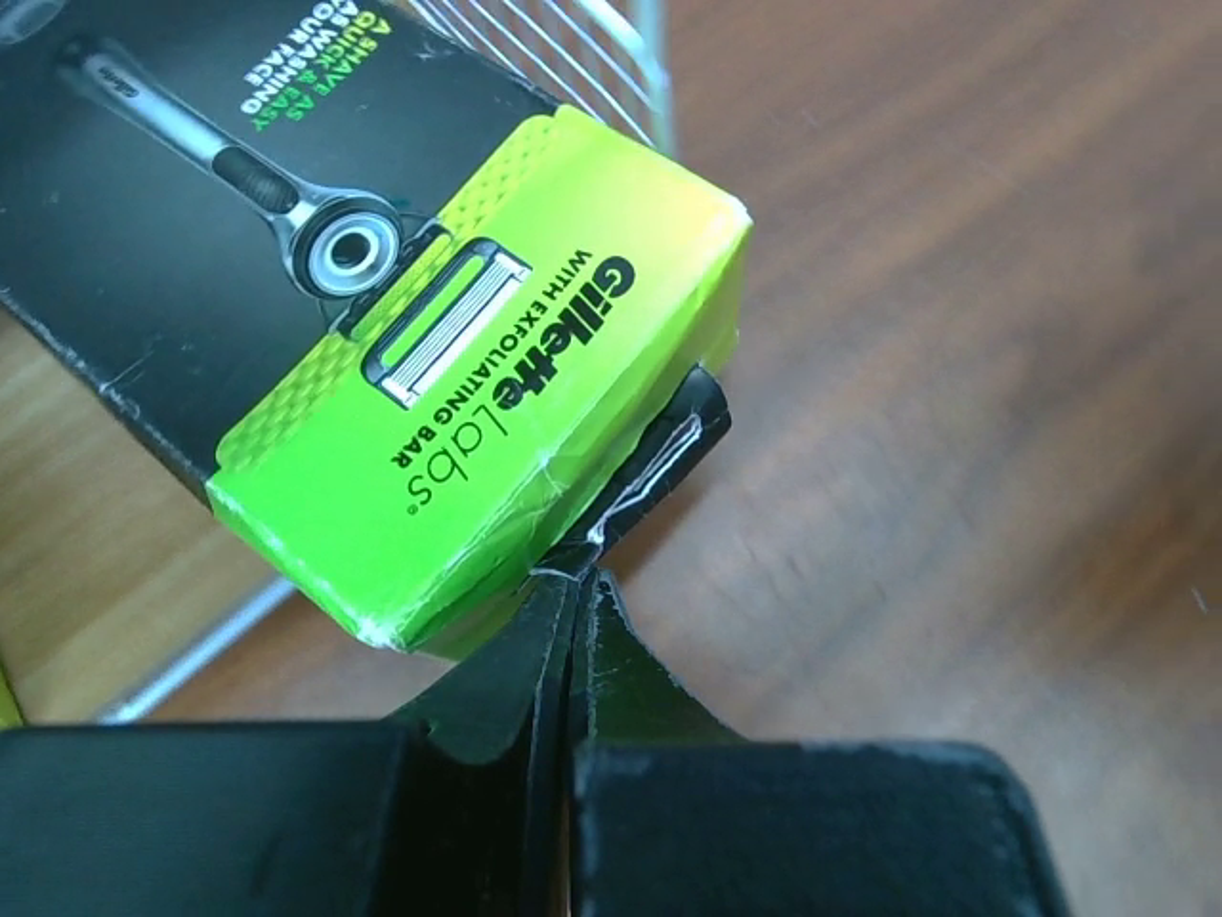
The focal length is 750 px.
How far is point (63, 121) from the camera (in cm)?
13.4
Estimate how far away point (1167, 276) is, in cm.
19.2
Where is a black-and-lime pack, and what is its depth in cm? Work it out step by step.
Location: (384, 295)
Edges: (139, 437), (473, 54)
Apparent span = √((473 − 139)² + (437 − 54)²) = 508 px
Actual span ≈ 9.0 cm
Distance from the camera = focal length × actual span ÷ apparent span = 750 × 9.0 ÷ 508 = 13.3 cm
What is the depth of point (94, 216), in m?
0.130
